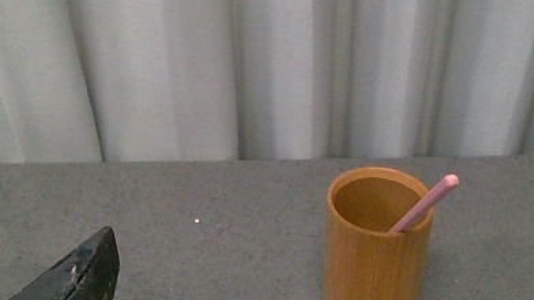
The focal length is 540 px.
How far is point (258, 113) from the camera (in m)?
0.69
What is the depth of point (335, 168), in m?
0.67
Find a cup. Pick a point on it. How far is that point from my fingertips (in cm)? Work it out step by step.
Where the fingertips would meet: pixel (326, 241), depth ≈ 10.0 cm
Cup: pixel (375, 266), depth ≈ 39.8 cm
Forward = object depth - fingertip depth = 39.8 - 10.0 = 29.8 cm
Right of the fingertips ≈ 5.9 cm
Down from the fingertips ≈ 8.5 cm
Straight-line distance = √(forward² + right² + down²) = √(29.8² + 5.9² + 8.5²) = 31.5 cm
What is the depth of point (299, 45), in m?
0.61
